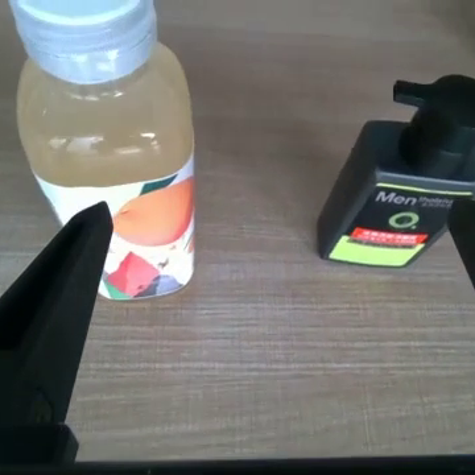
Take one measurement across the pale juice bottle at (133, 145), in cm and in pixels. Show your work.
Physical size ≈ 6.3 cm
Endpoints: (25, 152), (193, 142)
Size in pixels = √((193 - 25)² + (152 - 142)²) = 168 px
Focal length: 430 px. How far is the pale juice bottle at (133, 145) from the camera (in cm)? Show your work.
Depth = focal length · physical size / size in pixels = 430 · 6.3 / 168 = 16.1 cm
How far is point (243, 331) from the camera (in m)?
0.267
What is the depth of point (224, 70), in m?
0.366
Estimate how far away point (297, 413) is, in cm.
25.0
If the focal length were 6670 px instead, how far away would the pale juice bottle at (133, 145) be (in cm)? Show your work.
Depth = focal length · physical size / size in pixels = 6670 · 6.3 / 168 = 250.1 cm
